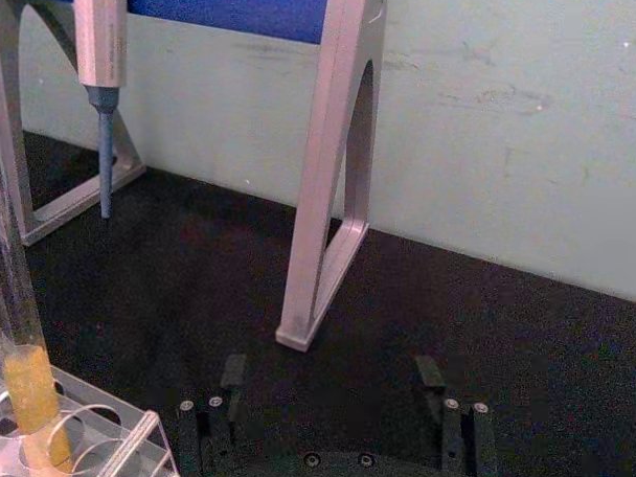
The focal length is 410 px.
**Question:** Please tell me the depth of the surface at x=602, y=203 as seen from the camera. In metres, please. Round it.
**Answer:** about 0.35 metres

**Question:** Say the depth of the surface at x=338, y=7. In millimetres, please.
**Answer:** about 214 millimetres

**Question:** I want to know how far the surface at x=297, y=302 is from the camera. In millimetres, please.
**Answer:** about 293 millimetres

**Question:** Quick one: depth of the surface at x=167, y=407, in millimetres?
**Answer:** about 267 millimetres

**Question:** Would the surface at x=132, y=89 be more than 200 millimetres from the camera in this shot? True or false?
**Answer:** true

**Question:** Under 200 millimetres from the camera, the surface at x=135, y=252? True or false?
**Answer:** false

